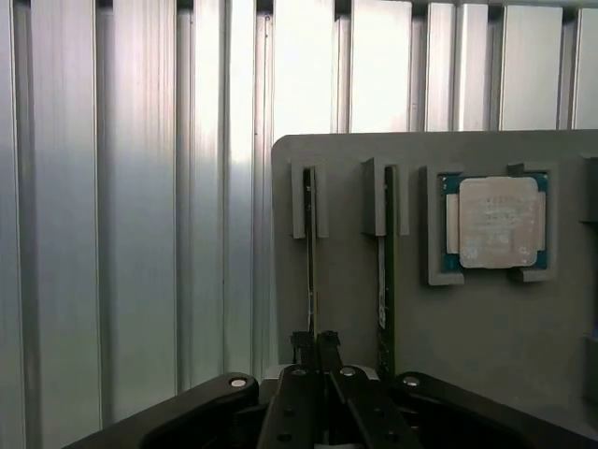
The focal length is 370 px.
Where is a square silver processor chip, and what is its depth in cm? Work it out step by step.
Pixel: (501, 226)
Opposite edges: (501, 177), (501, 267)
Apparent span = 267 - 177 = 90 px
True span ≈ 4.3 cm
Depth = focal length × true span / apparent span = 370 × 4.3 / 90 = 17.7 cm
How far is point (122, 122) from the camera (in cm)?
18.5
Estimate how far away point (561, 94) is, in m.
0.192
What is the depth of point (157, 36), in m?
0.183
